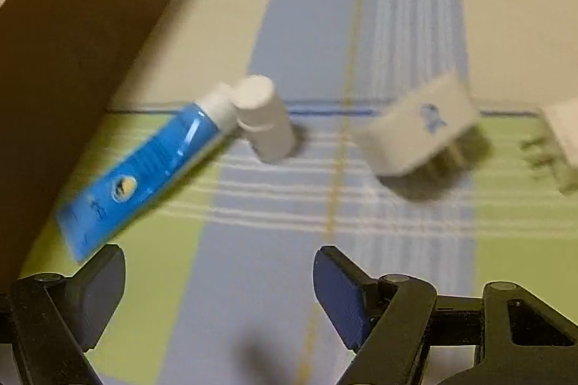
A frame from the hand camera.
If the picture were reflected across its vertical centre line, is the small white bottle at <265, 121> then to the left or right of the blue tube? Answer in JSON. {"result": "left"}
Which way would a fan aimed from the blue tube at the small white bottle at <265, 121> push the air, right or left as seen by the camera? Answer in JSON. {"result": "right"}
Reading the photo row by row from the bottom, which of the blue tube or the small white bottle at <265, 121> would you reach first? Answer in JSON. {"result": "the blue tube"}
